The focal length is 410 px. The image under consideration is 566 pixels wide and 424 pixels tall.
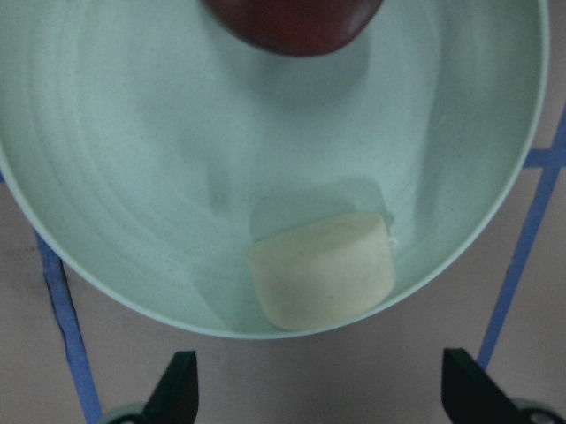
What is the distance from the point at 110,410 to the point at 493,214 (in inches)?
9.03

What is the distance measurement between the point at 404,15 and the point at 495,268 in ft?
0.481

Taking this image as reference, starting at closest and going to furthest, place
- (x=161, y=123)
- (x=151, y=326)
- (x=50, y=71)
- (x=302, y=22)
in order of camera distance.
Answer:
(x=302, y=22) < (x=50, y=71) < (x=161, y=123) < (x=151, y=326)

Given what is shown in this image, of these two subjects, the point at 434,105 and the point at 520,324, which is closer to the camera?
the point at 434,105

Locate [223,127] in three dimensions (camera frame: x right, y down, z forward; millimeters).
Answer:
(-26, -34, 166)

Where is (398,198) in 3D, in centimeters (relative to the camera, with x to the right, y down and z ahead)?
(5.2, -0.6, 19.2)

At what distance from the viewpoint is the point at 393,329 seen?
23.7 cm

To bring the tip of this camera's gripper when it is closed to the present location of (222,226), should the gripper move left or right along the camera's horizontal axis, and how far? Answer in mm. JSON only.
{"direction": "left", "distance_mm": 41}

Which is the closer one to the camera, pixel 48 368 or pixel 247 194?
pixel 247 194

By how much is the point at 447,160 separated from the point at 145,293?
14.5 cm

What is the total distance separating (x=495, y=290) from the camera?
23.5 centimetres

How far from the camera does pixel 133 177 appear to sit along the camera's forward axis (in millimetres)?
168

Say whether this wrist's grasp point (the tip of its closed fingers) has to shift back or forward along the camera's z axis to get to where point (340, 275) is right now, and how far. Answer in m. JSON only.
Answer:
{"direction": "forward", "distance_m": 0.020}

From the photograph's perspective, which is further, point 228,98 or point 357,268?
point 357,268

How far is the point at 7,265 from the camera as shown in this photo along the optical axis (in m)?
0.183

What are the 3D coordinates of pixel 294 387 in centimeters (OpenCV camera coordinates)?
(0.4, 10.7, 24.8)

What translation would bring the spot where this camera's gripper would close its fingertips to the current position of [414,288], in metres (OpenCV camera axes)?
(0.047, -0.023, 0.030)

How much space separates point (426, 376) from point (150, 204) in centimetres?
20.4

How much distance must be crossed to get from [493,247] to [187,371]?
0.562 ft

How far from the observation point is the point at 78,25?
137 mm

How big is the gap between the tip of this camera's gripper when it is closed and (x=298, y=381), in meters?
0.097

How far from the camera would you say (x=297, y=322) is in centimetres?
19.1

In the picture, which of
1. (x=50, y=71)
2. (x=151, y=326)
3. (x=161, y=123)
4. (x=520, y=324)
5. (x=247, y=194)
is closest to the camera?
(x=50, y=71)

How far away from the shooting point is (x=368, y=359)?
24.7cm

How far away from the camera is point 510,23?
0.149 m

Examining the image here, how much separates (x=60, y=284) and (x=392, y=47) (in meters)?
0.181

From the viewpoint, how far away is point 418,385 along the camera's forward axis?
0.871ft
